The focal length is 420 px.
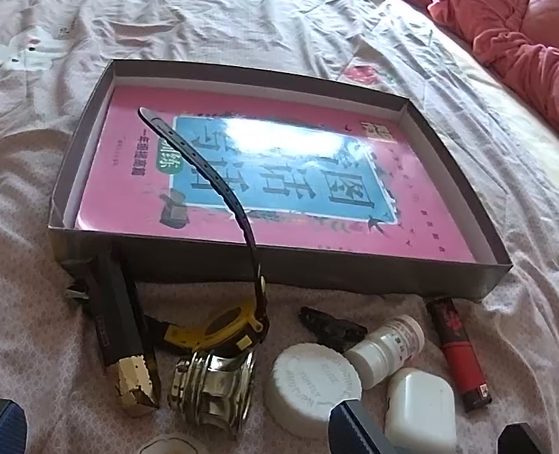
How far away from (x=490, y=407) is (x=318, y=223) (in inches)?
6.77

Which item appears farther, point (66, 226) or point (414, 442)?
point (66, 226)

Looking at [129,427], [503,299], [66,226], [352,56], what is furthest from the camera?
[352,56]

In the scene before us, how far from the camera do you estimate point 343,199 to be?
1.039 ft

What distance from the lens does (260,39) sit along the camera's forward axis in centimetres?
51.6

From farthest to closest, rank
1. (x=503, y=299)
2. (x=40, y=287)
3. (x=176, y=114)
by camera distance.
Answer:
(x=176, y=114), (x=503, y=299), (x=40, y=287)

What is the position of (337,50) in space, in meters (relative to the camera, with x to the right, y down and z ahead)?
(0.092, -0.250, 0.563)

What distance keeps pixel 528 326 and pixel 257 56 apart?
1.309ft

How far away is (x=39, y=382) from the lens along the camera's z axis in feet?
0.55

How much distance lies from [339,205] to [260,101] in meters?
0.14

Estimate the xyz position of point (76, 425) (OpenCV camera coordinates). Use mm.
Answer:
(-90, 90, 160)

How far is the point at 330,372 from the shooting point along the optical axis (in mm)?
208

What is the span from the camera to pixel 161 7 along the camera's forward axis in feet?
1.79

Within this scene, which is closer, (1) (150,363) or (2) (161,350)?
(1) (150,363)

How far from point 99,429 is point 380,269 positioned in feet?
0.58

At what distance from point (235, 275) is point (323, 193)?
11.4 cm

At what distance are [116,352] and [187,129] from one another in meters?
0.21

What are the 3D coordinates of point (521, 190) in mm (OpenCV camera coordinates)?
(277, -50, 420)

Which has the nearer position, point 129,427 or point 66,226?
point 129,427

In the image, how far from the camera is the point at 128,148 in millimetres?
301

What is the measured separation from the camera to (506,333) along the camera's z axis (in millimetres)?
269

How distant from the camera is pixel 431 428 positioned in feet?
0.64

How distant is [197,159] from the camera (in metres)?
0.20
